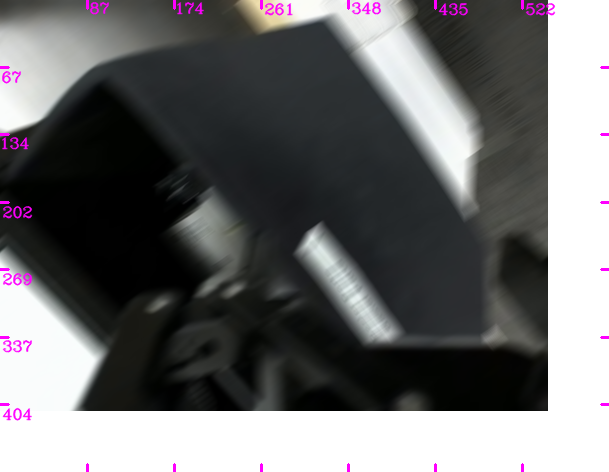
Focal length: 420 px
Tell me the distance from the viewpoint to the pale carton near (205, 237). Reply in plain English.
Depth: 0.481 metres.
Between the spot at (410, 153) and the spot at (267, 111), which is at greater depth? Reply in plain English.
The spot at (410, 153) is farther.
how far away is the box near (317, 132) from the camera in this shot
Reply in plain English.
That's 0.279 metres.
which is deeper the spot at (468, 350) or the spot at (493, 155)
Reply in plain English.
The spot at (493, 155) is further.
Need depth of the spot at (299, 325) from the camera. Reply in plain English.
Depth: 0.092 metres.
